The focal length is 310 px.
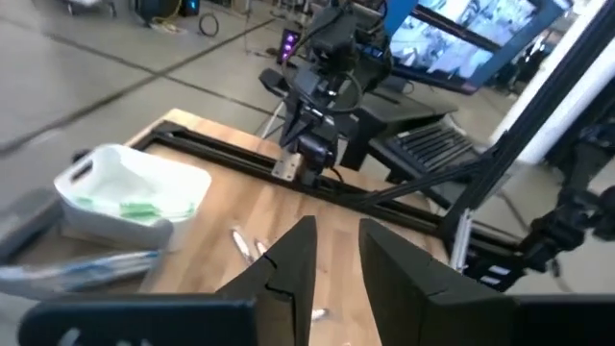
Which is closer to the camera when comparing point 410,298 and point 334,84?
point 410,298

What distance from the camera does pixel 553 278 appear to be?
2.296 meters

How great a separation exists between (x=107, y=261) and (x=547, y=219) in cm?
89.8

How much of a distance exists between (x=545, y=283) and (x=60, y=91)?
147.41 inches

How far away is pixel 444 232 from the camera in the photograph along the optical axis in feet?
2.461

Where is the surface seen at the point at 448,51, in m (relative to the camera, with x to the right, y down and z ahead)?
(0.448, -0.403, 1.001)

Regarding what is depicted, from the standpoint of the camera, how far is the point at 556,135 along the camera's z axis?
3.728 metres

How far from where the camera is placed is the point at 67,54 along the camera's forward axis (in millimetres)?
2646

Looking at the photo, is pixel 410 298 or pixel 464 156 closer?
pixel 410 298

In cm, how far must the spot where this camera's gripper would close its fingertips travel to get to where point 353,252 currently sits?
54.5

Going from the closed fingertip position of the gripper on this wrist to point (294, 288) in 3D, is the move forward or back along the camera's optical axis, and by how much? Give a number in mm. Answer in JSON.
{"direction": "back", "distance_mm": 49}

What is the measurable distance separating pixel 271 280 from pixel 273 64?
426.0 cm

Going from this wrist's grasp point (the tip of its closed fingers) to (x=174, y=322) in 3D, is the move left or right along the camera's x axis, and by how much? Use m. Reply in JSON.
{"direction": "left", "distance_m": 0.026}

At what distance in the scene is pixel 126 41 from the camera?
321.3 centimetres

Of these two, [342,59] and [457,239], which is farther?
[457,239]

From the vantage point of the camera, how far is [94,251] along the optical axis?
45.7 centimetres

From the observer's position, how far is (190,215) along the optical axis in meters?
0.475

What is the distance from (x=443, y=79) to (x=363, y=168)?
1.454 feet

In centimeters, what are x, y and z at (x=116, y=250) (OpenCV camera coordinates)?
(-29.5, 11.4, 47.1)

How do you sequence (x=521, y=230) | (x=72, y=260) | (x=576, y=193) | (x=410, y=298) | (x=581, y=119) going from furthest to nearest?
1. (x=581, y=119)
2. (x=521, y=230)
3. (x=576, y=193)
4. (x=72, y=260)
5. (x=410, y=298)

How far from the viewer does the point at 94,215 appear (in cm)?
45.1

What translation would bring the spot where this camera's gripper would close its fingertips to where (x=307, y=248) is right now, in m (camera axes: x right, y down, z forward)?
(-0.011, 0.000, -0.028)

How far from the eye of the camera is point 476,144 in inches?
45.32

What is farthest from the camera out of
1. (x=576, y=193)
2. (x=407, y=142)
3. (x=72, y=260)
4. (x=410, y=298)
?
(x=407, y=142)

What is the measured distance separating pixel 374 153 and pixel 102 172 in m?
0.702

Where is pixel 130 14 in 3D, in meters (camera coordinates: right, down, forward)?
(-2.260, -2.022, 3.866)

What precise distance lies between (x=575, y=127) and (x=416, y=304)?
472.6cm
